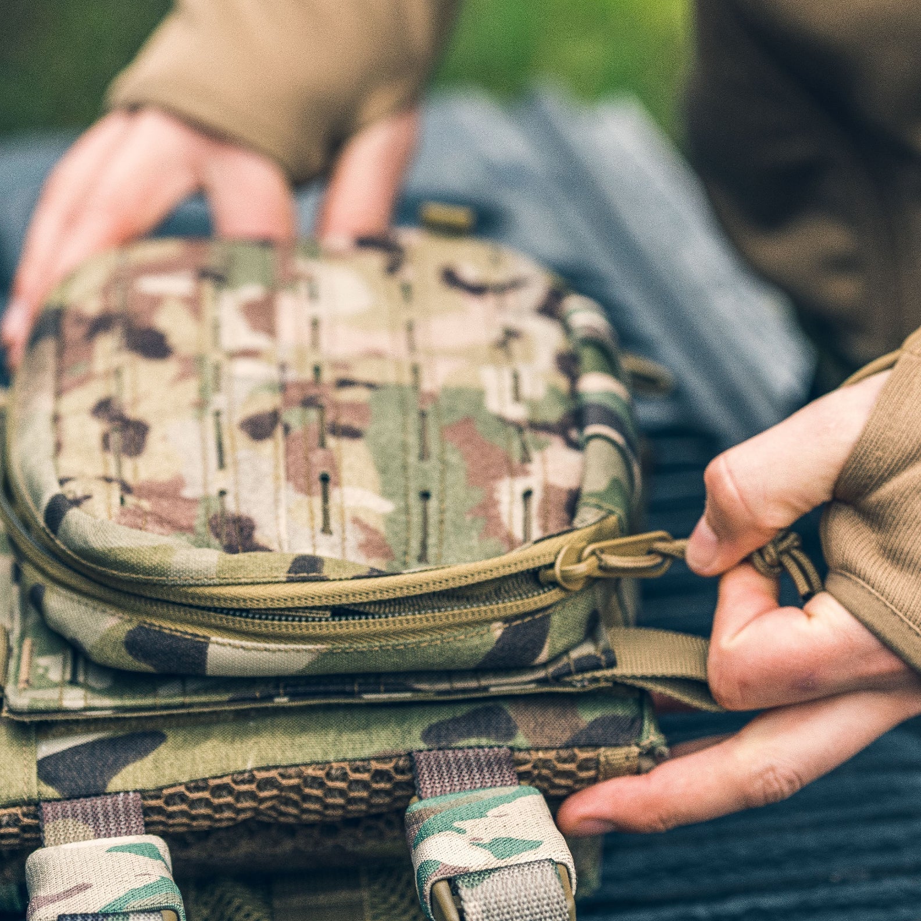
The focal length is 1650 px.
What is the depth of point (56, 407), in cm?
44.2
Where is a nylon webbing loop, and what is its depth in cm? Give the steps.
Pixel: (90, 818)
Opposite edges: (42, 824), (142, 811)
Apparent span = √((142 - 42)² + (824 - 811)²) = 101 px
True span ≈ 2.5 cm
Distance = focal length · true span / apparent span = 1650 · 2.5 / 101 = 40.8 cm
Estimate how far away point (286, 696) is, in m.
0.41
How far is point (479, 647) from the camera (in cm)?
40.9
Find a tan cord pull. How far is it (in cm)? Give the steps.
Pixel: (670, 550)
Opposite edges: (546, 569), (811, 561)
Apparent span = √((811 - 546)² + (569 - 561)²) = 265 px
True span ≈ 6.7 cm
Distance = focal length · true span / apparent span = 1650 · 6.7 / 265 = 41.7 cm
